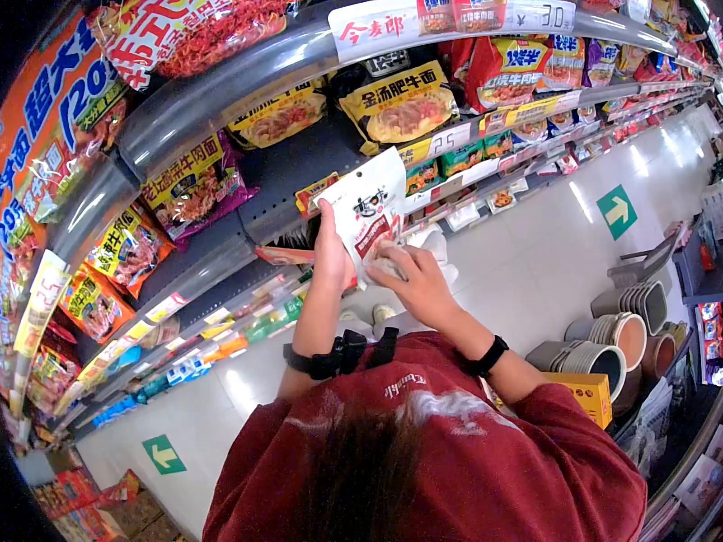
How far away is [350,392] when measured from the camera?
30.2cm

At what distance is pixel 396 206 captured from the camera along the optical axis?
384 mm

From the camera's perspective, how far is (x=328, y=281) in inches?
12.31

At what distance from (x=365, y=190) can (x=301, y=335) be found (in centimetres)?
19.2

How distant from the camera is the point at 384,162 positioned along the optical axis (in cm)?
33.3

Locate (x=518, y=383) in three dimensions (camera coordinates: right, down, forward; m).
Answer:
(0.208, 0.154, 0.311)

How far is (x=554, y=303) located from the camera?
126.4 cm

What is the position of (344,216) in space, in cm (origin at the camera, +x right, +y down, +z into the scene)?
(-2.1, -6.4, 32.3)

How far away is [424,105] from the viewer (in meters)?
0.332

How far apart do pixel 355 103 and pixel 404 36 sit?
0.558 feet

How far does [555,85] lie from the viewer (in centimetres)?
35.7

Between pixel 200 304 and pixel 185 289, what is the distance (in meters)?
0.270

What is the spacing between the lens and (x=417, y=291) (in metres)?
0.361

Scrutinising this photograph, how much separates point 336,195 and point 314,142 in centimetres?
13.3

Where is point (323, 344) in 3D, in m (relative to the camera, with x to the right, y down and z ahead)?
(-0.047, 0.090, 0.331)

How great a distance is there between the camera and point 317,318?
1.049 feet

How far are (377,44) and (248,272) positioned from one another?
57.5cm
